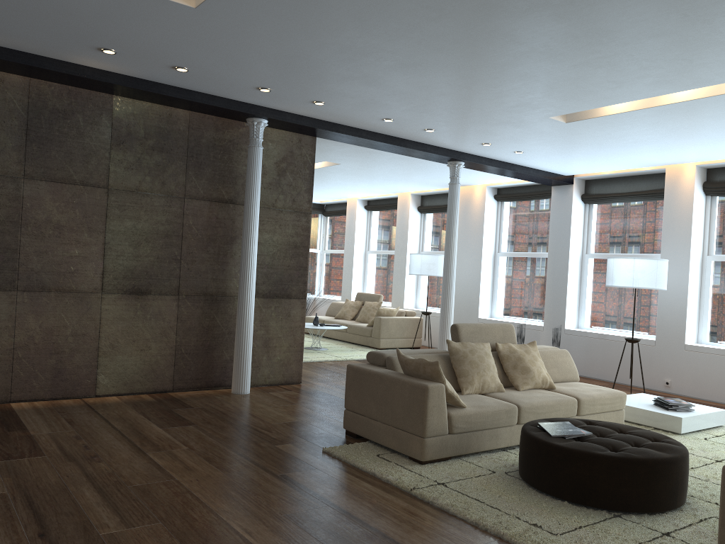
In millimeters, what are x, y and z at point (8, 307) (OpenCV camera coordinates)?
(-3129, 316, 5555)

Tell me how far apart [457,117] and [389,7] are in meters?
2.68

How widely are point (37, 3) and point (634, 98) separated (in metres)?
4.70

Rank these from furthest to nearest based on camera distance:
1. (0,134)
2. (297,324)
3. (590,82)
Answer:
(297,324) > (0,134) > (590,82)

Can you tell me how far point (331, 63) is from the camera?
16.4ft

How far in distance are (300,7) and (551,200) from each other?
6.89m

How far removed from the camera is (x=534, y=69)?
485 centimetres

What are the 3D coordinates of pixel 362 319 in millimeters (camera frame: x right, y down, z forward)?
(7, 911, 11965)

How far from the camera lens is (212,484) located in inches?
151

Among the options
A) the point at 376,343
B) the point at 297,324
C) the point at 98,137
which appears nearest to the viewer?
the point at 98,137

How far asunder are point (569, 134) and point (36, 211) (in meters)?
5.45

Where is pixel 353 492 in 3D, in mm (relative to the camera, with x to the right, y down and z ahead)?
(-54, 1353, 3851)

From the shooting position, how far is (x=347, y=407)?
515 cm

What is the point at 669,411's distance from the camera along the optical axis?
610 centimetres

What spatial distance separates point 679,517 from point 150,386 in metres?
4.79

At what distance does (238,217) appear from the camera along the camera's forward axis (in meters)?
6.82

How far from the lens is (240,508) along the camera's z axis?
349cm

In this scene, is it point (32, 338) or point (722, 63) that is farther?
point (32, 338)

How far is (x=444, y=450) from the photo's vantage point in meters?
4.52

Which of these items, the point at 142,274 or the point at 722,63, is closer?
the point at 722,63

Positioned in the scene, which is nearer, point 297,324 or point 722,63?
point 722,63

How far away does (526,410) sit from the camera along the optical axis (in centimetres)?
504

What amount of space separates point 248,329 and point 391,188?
6.11 metres
